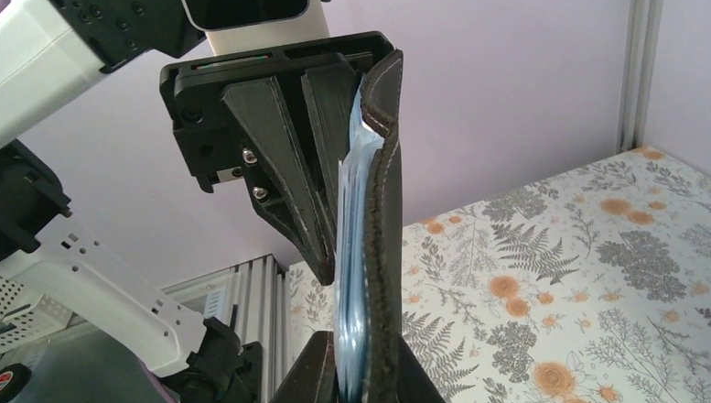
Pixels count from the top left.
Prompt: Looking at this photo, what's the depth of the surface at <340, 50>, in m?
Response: 0.174 m.

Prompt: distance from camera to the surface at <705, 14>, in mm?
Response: 550 mm.

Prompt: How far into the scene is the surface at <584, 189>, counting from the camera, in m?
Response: 0.677 m.

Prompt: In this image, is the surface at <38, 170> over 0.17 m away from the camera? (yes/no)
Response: Yes.

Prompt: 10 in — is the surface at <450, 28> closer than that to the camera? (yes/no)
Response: No.

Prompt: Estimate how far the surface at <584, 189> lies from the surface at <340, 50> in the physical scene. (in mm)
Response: 646 mm.

